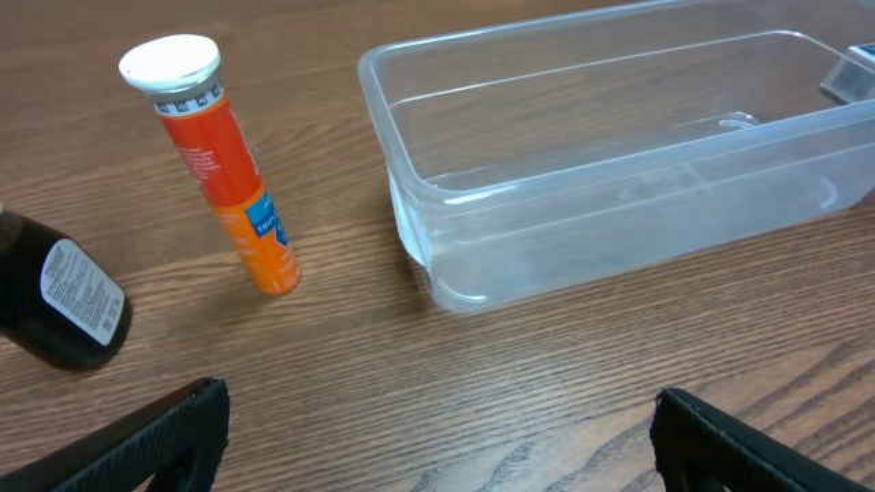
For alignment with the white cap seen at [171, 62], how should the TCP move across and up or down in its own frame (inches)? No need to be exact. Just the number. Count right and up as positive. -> -4, +2
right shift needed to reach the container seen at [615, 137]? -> Yes
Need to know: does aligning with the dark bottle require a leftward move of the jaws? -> Yes
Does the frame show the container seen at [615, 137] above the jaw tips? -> Yes
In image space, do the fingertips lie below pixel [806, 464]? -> No
